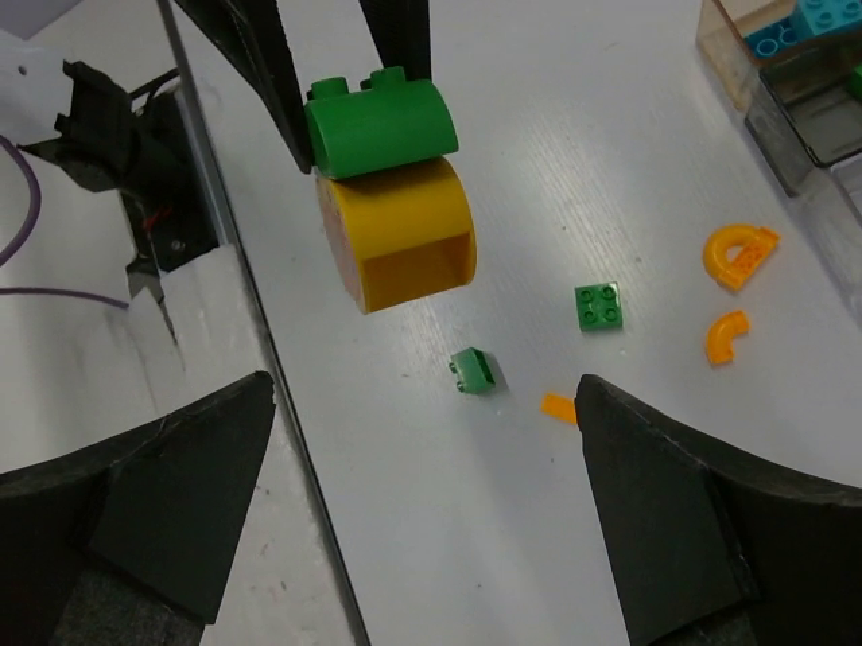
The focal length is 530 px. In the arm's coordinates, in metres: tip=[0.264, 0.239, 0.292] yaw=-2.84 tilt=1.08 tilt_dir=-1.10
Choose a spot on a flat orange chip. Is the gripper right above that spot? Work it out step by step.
Flat orange chip: at (559, 405)
Going straight down, the gripper lands at: (544, 405)
Gap right in the picture ≈ 0.013 m
Gap up in the picture ≈ 0.000 m
Picture right, in the arm's axes = (cos(yaw), sin(yaw)) = (cos(-2.84), sin(-2.84)) = (-0.955, -0.297)
Picture up, in the arm's axes = (-sin(yaw), cos(yaw)) = (0.297, -0.955)
Move = gap right × picture right + gap up × picture up = 0.013 × (-0.955, -0.297) + 0.000 × (0.297, -0.955) = (-0.012, -0.004) m
Target = tip + move = (0.264, 0.239) + (-0.012, -0.004) = (0.252, 0.235) m
Length of the move = √((-0.012)² + (-0.004)²) = 0.013 m
Lined up (within 0.02 m)? 0.013 < 0.02, so yes
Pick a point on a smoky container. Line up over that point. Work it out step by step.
Smoky container: at (820, 124)
Going straight down, the gripper lands at: (544, 405)
Gap right in the picture ≈ 0.208 m
Gap up in the picture ≈ 0.203 m
Picture right, in the arm's axes = (cos(yaw), sin(yaw)) = (cos(-2.84), sin(-2.84)) = (-0.955, -0.297)
Picture up, in the arm's axes = (-sin(yaw), cos(yaw)) = (0.297, -0.955)
Move = gap right × picture right + gap up × picture up = 0.208 × (-0.955, -0.297) + 0.203 × (0.297, -0.955) = (-0.138, -0.256) m
Target = tip + move = (0.264, 0.239) + (-0.138, -0.256) = (0.126, -0.017) m
Length of the move = √((-0.138)² + (-0.256)²) = 0.291 m
Already lined up (within 0.02 m)? 0.291 ≥ 0.02, so no
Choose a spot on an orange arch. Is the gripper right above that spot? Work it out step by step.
Orange arch: at (740, 257)
Going straight down, the gripper lands at: (544, 405)
Gap right in the picture ≈ 0.145 m
Gap up in the picture ≈ 0.105 m
Picture right, in the arm's axes = (cos(yaw), sin(yaw)) = (cos(-2.84), sin(-2.84)) = (-0.955, -0.297)
Picture up, in the arm's axes = (-sin(yaw), cos(yaw)) = (0.297, -0.955)
Move = gap right × picture right + gap up × picture up = 0.145 × (-0.955, -0.297) + 0.105 × (0.297, -0.955) = (-0.107, -0.143) m
Target = tip + move = (0.264, 0.239) + (-0.107, -0.143) = (0.157, 0.096) m
Length of the move = √((-0.107)² + (-0.143)²) = 0.179 m
Lined up (within 0.02 m)? 0.179 ≥ 0.02, so no
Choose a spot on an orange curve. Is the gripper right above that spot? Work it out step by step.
Orange curve: at (726, 338)
Going straight down, the gripper lands at: (544, 405)
Gap right in the picture ≈ 0.132 m
Gap up in the picture ≈ 0.047 m
Picture right, in the arm's axes = (cos(yaw), sin(yaw)) = (cos(-2.84), sin(-2.84)) = (-0.955, -0.297)
Picture up, in the arm's axes = (-sin(yaw), cos(yaw)) = (0.297, -0.955)
Move = gap right × picture right + gap up × picture up = 0.132 × (-0.955, -0.297) + 0.047 × (0.297, -0.955) = (-0.112, -0.084) m
Target = tip + move = (0.264, 0.239) + (-0.112, -0.084) = (0.152, 0.155) m
Length of the move = √((-0.112)² + (-0.084)²) = 0.140 m
Lined up (within 0.02 m)? 0.140 ≥ 0.02, so no
